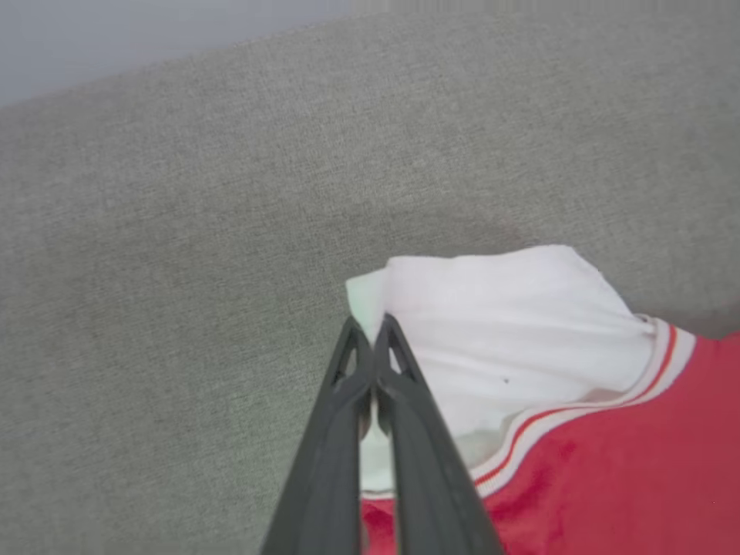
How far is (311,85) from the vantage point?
0.209 meters

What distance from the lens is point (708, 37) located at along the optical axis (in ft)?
0.740

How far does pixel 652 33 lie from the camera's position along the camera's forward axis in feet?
0.730

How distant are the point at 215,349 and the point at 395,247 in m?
0.107

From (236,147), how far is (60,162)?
0.314 feet

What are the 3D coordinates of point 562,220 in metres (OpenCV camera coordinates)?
(0.108, -0.032, 0.210)

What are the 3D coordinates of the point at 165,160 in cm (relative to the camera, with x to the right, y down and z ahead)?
(-11.0, -6.3, 20.3)

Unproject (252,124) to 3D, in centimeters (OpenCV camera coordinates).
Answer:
(-6.4, -8.4, 20.6)

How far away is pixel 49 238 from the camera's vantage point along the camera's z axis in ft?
0.642

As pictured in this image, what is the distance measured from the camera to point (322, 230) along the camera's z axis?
0.668 feet

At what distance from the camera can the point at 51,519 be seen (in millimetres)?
188

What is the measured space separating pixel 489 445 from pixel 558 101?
0.193 metres

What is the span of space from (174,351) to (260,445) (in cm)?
6.4

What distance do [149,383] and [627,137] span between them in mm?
295

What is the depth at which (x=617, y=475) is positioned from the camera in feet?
0.594

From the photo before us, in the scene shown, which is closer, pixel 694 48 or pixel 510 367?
pixel 510 367

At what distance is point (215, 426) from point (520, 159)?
0.715ft

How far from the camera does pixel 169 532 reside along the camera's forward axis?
0.626 feet

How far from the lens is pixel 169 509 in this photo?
0.191 meters
